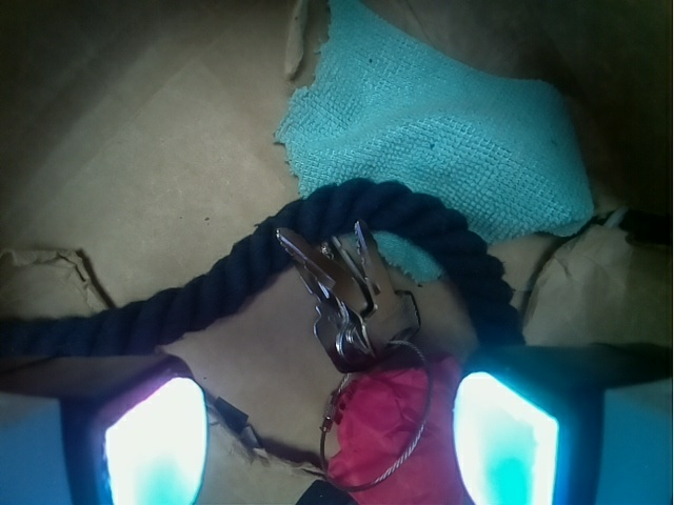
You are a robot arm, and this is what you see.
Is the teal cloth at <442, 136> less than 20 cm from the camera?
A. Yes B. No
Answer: A
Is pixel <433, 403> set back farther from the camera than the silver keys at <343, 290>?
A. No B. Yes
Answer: A
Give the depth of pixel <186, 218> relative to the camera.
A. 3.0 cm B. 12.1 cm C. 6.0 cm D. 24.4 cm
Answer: B
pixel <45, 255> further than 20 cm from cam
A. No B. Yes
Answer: A
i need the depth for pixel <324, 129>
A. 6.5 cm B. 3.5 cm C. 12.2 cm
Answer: C
